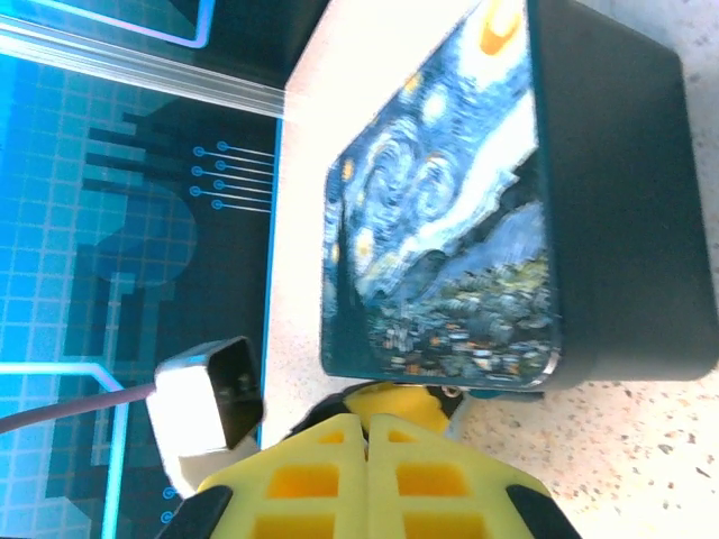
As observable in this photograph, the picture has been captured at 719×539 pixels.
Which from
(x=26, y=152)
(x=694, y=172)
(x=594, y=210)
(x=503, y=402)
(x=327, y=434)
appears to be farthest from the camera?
(x=26, y=152)

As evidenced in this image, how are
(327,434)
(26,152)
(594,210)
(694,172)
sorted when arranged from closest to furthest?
(327,434)
(594,210)
(694,172)
(26,152)

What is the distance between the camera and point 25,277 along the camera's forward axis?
65.4cm

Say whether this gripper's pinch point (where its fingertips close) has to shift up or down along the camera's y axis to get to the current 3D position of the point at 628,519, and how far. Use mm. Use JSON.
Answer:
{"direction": "down", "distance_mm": 56}

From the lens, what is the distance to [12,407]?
0.629 meters

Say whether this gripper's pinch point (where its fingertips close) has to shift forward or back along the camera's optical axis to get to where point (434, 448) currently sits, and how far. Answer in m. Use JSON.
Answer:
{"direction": "back", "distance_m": 0.019}

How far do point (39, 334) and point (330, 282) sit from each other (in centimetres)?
62.0

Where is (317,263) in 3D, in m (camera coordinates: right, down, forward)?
(-0.052, -0.013, 0.520)

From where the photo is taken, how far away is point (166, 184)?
2.469 feet

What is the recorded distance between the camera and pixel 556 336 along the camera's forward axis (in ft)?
0.354

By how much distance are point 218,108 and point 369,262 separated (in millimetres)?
716

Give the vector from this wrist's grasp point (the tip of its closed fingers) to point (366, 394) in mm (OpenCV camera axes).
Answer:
(2, 32, 149)

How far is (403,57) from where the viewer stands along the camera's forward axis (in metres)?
0.364

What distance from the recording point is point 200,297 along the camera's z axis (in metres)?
0.755

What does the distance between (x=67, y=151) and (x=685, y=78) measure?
0.806 metres

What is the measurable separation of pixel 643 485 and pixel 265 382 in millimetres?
614

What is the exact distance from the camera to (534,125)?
0.119 m

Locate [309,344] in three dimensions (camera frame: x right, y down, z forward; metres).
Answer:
(-0.061, 0.083, 0.519)

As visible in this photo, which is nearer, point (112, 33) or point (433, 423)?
point (433, 423)

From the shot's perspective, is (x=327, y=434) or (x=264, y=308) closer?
(x=327, y=434)

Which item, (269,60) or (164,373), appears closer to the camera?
(164,373)

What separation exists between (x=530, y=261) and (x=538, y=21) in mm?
68

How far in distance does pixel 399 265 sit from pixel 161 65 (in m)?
0.752

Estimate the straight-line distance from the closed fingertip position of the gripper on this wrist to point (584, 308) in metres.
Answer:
0.064

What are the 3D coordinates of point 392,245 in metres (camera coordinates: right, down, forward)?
(0.013, -0.012, 0.188)

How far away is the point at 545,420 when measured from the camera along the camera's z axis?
7.81 inches

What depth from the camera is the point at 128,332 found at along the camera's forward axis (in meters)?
0.703
